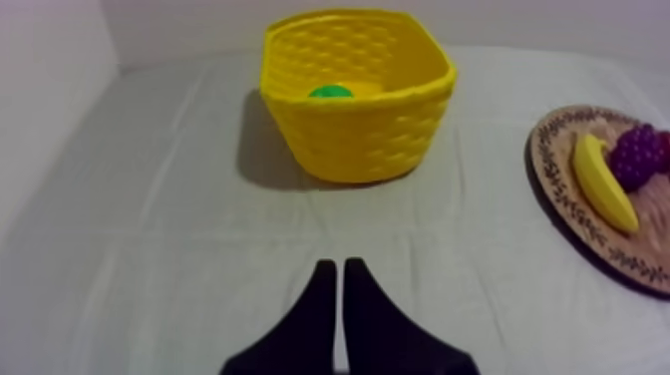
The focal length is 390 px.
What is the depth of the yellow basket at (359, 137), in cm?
35.7
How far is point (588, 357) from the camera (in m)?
0.248
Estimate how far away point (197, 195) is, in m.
0.406
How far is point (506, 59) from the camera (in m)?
0.613
